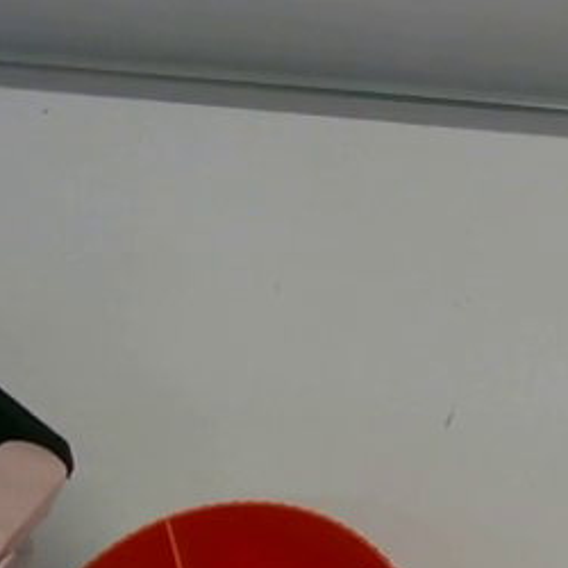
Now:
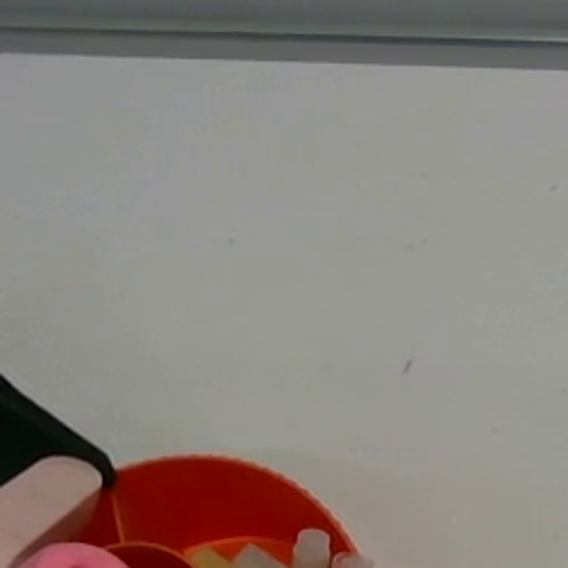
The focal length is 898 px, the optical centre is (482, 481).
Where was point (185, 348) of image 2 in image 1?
[229, 391]
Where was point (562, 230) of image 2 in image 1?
out of view
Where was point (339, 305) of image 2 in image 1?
[382, 356]
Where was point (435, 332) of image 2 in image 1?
[474, 387]
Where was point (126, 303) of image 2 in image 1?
[172, 344]
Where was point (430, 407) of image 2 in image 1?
[469, 460]
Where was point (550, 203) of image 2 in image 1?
out of view
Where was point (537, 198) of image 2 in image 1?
out of view
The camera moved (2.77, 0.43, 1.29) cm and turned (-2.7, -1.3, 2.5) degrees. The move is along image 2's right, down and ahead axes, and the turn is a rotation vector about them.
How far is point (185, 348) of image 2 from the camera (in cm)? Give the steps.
Match in image 1: (229, 391)
Lens distortion: small
Corrected for the turn = (229, 391) rotated by (2.7, 1.3, -2.5) degrees = (245, 359)
Shift in x = 245 - 185 = 60 px
Pixels from centre = 245 - 482 = -237 px
Depth = (focal length * move right - pixels from centre * move ahead) / shift = (898 * 2.77 - (-237) * 1.29) / 60 = (2487.46 - (-305.73)) / 60 = 2793.19 / 60 = 46.6 cm
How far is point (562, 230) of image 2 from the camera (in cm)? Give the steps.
Match in image 1: out of view, so can't triangulate
Depth by eye: about 47.1 cm
